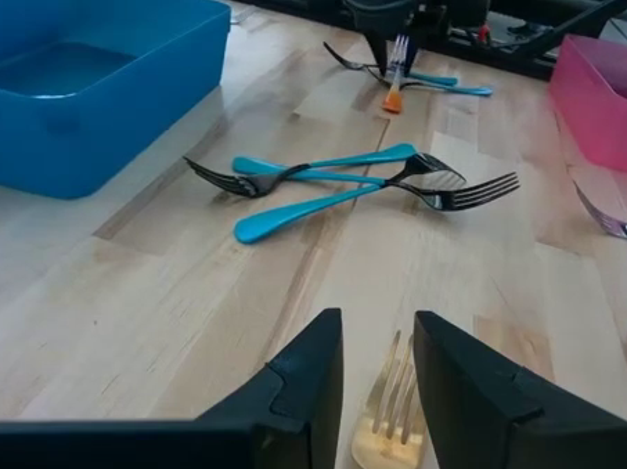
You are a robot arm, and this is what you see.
If the camera focused exactly on the teal fork handle @ x=259, y=224, would the gold fork @ x=388, y=437 be blurred because it lies behind the focus or in front of the focus? in front of the focus
To slide the blue bin @ x=44, y=82 away from the centre of the photo, which side of it should you push on, right or left? right
If a sheet slid horizontally across the camera's lens and covered the gold fork @ x=388, y=437 before the teal fork handle @ x=259, y=224, which side did it come in from, right or left? right
Which should a helper touch first if told to work through the objects from right to left in this photo, the gold fork @ x=388, y=437 or the teal fork handle @ x=259, y=224? the gold fork
